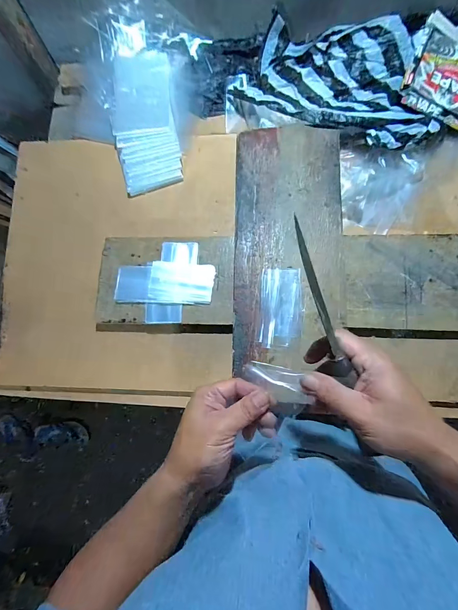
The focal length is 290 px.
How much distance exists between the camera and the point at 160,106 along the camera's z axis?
2.012 feet

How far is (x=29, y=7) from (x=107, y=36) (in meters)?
0.137

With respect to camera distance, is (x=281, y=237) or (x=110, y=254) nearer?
(x=281, y=237)

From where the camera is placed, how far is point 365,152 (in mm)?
525

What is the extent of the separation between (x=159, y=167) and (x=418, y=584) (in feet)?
2.134

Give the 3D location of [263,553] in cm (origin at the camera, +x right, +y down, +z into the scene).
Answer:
(2.8, 20.1, 23.6)

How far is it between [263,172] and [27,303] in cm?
53.5

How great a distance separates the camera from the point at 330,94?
1.737 ft

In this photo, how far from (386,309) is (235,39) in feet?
1.997

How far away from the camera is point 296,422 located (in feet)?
1.513

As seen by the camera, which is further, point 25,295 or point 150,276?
point 25,295

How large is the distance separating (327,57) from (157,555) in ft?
2.572

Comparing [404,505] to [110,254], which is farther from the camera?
[110,254]

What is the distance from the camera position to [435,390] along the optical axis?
48.3cm

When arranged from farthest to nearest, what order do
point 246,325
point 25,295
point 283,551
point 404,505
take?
point 25,295, point 246,325, point 404,505, point 283,551

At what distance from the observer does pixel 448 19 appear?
0.520 meters

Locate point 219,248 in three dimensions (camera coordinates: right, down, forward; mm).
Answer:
(-18, -103, 534)

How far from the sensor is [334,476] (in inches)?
11.95

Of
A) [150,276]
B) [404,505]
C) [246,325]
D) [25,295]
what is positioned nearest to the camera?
[404,505]

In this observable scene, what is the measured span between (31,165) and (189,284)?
1.419ft

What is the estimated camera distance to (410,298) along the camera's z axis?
48.3 cm

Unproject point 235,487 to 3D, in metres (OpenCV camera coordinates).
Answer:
(0.008, 0.203, 0.324)

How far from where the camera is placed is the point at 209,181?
0.579 meters
